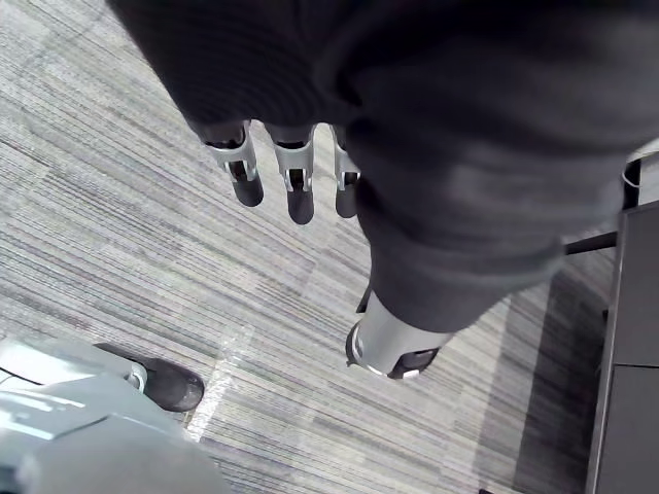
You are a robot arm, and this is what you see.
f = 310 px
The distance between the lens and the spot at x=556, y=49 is 43 millimeters.
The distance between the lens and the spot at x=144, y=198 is 552 millimeters.
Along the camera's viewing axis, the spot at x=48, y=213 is 497 millimeters out.
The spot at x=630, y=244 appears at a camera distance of 736 millimeters.
